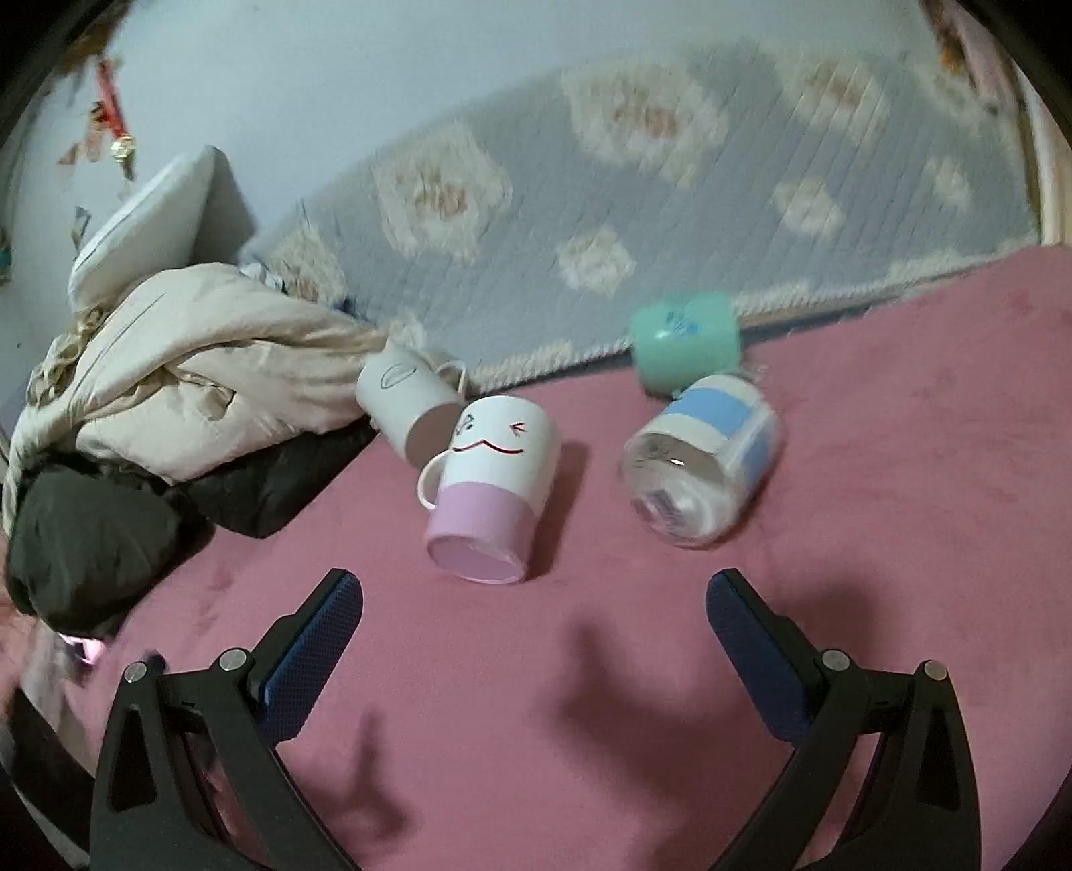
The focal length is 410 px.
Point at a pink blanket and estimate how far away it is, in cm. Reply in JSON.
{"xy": [571, 718], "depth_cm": 17.6}
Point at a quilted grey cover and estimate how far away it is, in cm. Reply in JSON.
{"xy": [790, 183], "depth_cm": 35.1}
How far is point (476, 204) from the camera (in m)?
0.461
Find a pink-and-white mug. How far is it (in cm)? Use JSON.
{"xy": [486, 491], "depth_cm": 22.9}
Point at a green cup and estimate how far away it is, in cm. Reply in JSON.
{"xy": [683, 343], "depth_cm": 30.3}
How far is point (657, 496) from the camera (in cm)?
22.8
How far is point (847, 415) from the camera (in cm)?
24.2
